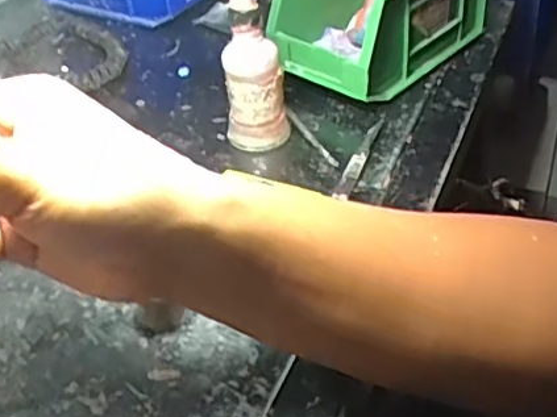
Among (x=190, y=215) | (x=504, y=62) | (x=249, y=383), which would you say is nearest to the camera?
(x=190, y=215)

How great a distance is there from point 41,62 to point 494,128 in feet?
1.582

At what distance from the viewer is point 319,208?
0.318 metres

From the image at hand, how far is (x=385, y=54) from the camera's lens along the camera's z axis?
51.1 centimetres

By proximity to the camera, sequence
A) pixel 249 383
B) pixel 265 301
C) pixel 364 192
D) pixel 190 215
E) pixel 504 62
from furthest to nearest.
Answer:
pixel 504 62 → pixel 364 192 → pixel 249 383 → pixel 265 301 → pixel 190 215

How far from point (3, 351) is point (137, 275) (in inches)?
5.17

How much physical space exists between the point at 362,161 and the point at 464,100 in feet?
0.370

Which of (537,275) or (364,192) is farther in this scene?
(364,192)

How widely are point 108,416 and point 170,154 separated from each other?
0.134m

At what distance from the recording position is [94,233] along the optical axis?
10.98 inches

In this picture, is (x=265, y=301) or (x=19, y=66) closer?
(x=265, y=301)

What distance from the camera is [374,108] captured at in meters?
0.531

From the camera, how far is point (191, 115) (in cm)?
55.0

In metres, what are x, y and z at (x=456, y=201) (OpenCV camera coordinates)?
(0.147, -0.006, 0.603)

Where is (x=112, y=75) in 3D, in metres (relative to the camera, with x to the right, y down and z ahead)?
(-0.133, -0.107, 0.586)

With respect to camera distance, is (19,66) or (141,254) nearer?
(141,254)

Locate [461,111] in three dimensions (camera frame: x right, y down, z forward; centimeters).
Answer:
(13.5, -7.2, 53.3)

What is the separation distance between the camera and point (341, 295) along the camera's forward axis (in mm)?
317

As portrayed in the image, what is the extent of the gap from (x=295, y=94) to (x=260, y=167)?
0.293 ft

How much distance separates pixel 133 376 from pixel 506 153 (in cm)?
60.4

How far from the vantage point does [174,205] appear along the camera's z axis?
0.280 m

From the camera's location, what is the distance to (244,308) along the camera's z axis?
0.320m

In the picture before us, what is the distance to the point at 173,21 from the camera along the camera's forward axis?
651 millimetres
